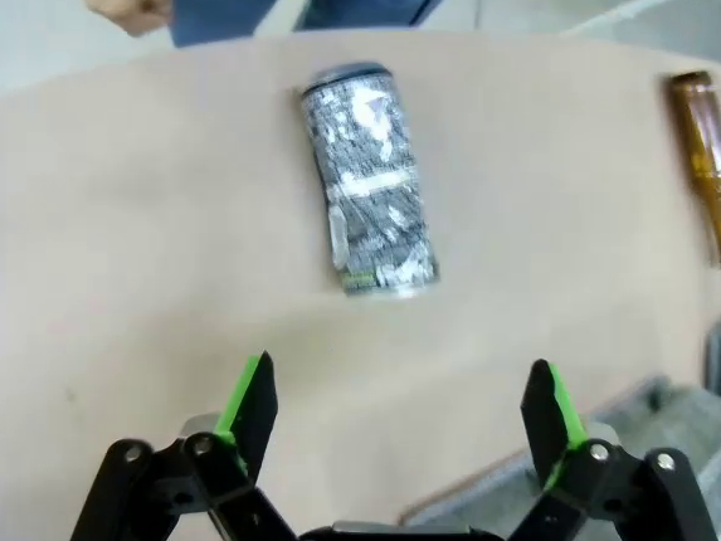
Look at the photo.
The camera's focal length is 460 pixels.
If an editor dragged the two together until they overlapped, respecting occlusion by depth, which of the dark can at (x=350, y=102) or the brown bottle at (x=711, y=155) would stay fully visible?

the dark can

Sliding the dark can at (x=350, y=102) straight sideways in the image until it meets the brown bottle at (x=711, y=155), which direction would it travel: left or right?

right

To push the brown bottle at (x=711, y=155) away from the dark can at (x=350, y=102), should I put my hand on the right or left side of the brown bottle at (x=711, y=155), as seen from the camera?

left

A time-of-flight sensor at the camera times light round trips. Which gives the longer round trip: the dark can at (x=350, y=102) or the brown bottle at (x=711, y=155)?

the brown bottle

